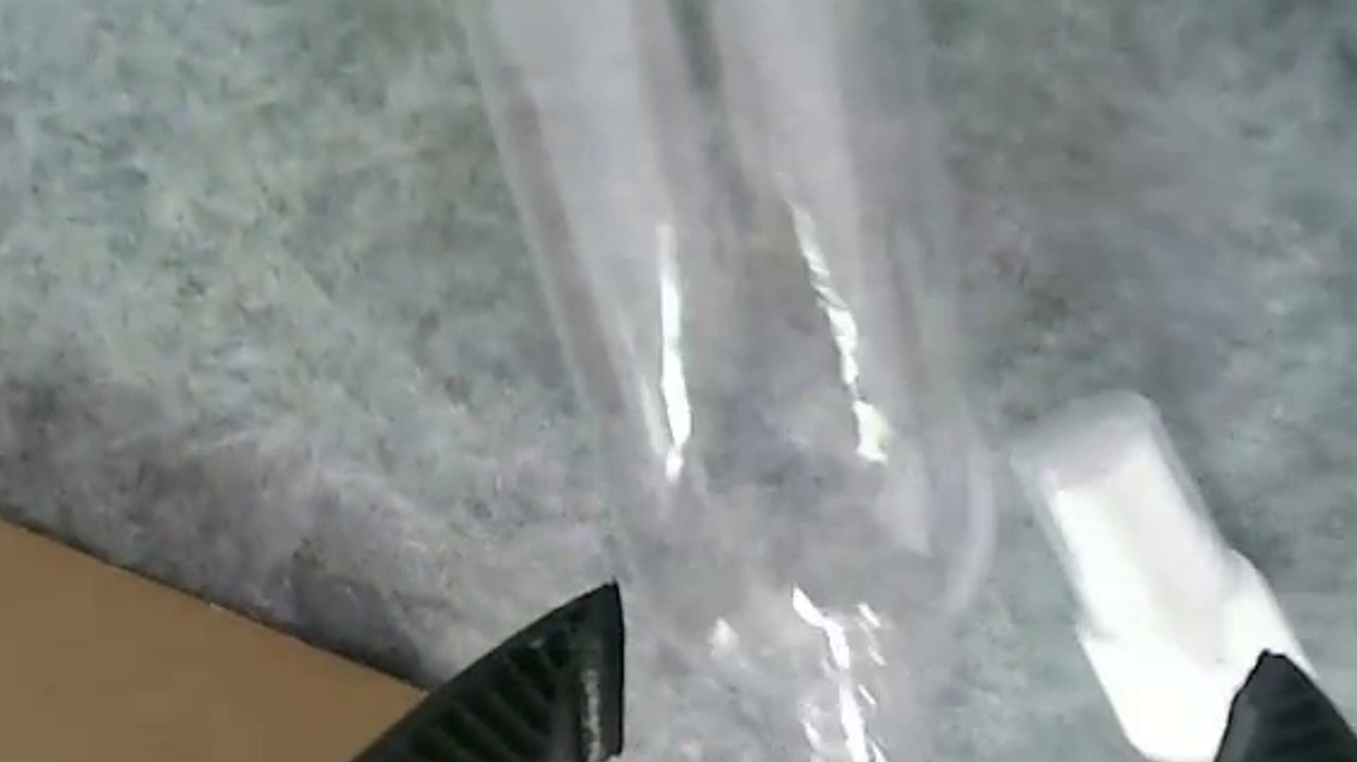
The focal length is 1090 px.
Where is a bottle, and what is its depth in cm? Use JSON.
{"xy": [700, 54], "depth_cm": 13.7}
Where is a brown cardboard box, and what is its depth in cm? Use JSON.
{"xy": [136, 731], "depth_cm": 14.6}
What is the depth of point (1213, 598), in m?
0.146
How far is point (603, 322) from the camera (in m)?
0.150
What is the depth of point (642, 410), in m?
0.154
